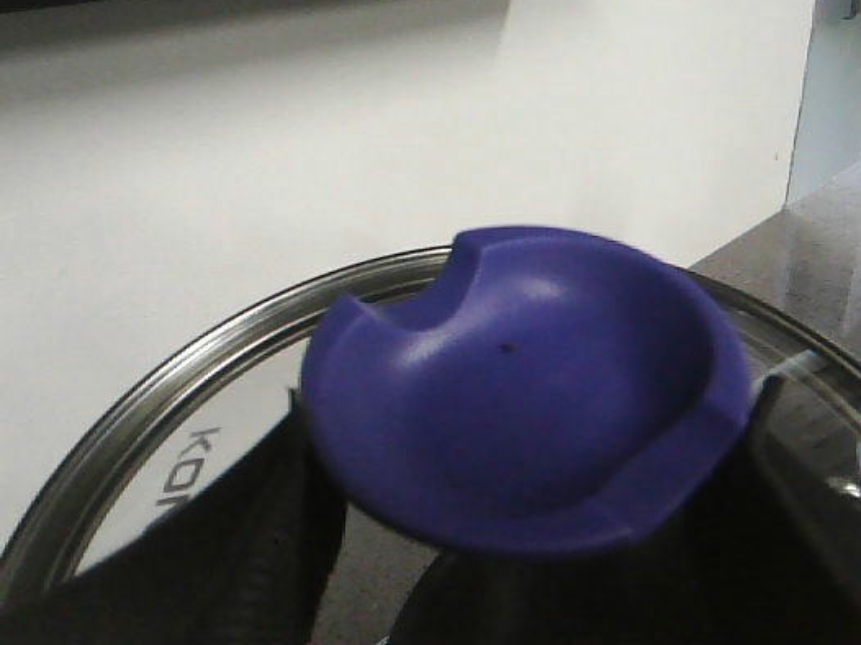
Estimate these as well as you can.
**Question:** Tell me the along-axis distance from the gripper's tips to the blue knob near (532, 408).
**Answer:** 0.7 cm

